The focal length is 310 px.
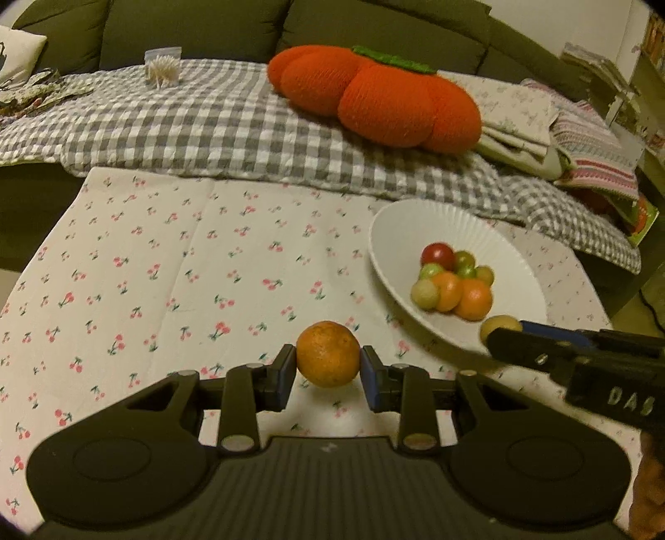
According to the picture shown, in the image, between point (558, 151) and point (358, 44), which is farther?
point (358, 44)

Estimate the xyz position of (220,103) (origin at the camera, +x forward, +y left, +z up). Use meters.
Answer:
(0.368, 0.153, 0.249)

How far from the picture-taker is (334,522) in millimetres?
39

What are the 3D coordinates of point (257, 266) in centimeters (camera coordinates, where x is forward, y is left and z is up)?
(28.5, 6.6, 1.2)

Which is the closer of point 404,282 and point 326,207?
point 404,282

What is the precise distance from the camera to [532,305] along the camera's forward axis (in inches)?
11.27

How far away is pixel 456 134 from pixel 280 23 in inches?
25.70

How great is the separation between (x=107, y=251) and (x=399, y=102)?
37.8cm

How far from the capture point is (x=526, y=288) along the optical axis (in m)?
0.30

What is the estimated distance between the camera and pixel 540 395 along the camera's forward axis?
245 millimetres

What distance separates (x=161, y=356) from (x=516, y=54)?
1181 millimetres

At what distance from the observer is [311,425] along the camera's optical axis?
0.651 feet

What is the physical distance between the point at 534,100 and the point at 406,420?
79.9 centimetres

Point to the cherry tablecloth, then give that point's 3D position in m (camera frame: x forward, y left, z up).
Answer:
(167, 270), at (0.258, 0.148, 0.008)

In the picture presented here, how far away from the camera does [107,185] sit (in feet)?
1.00

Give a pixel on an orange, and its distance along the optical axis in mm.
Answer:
[328, 353], 146 mm

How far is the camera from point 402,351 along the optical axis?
10.05 inches

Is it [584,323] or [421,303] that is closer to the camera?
[421,303]

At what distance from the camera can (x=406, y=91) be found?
345 millimetres
